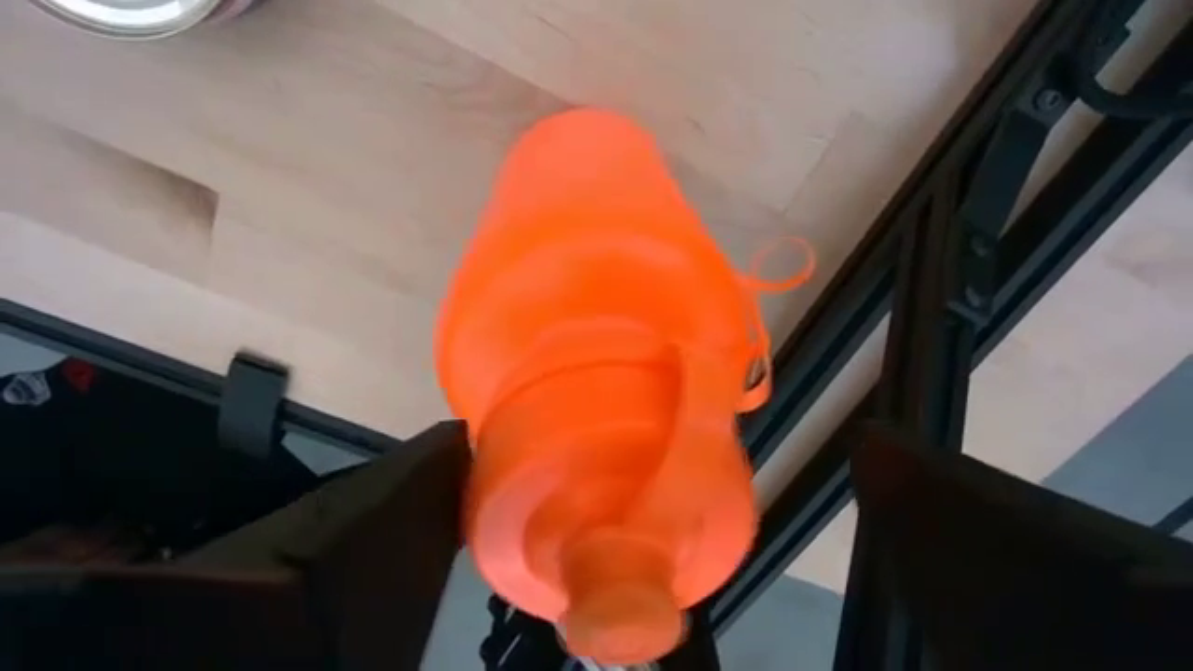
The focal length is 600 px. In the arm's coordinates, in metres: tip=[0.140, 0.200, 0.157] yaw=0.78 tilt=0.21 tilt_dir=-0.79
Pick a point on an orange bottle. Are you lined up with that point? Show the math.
Orange bottle: pixel (597, 355)
Where the gripper would land: (658, 440)
Error right in the picture ≈ -0.011 m
Error up in the picture ≈ 0.016 m
Picture right, in the arm's axes = (cos(yaw), sin(yaw)) = (cos(0.78), sin(0.78)) = (0.711, 0.703)
Picture up, in the arm's axes = (-sin(yaw), cos(yaw)) = (-0.703, 0.711)
Move = error right · picture right + error up · picture up = -0.011 · (0.711, 0.703) + 0.016 · (-0.703, 0.711) = (-0.019, 0.004) m
Goal = tip + move = (0.140, 0.200) + (-0.019, 0.004) = (0.121, 0.204) m
Length of the move = √((-0.019)² + 0.004²) = 0.019 m
Lined up (within 0.02 m)? 0.019 < 0.02, so yes
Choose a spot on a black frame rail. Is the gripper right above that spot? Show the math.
Black frame rail: pixel (910, 356)
Where the gripper would land: (658, 440)
Error right in the picture ≈ 0.095 m
Error up in the picture ≈ -0.041 m (measured parallel to the ground, though from here the point appears above the landing spot)
Picture right, in the arm's axes = (cos(yaw), sin(yaw)) = (cos(0.78), sin(0.78)) = (0.711, 0.703)
Picture up, in the arm's axes = (-sin(yaw), cos(yaw)) = (-0.703, 0.711)
Move = error right · picture right + error up · picture up = 0.095 · (0.711, 0.703) + (-0.041) · (-0.703, 0.711) = (0.096, 0.038) m
Goal = tip + move = (0.140, 0.200) + (0.096, 0.038) = (0.236, 0.238) m
Length of the move = √(0.096² + 0.038²) = 0.103 m
Lined up (within 0.02 m)? 0.103 ≥ 0.02, so no
